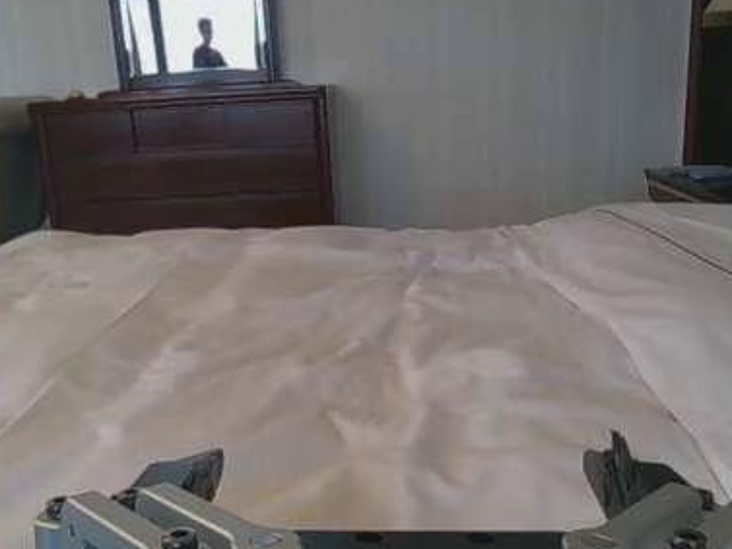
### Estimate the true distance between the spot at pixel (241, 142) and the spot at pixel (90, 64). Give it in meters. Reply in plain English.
Roughly 0.94 metres.

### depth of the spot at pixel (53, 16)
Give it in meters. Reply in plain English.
It's about 3.34 metres away.

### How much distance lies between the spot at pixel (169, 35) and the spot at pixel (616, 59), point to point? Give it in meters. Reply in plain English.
My estimate is 1.95 metres.

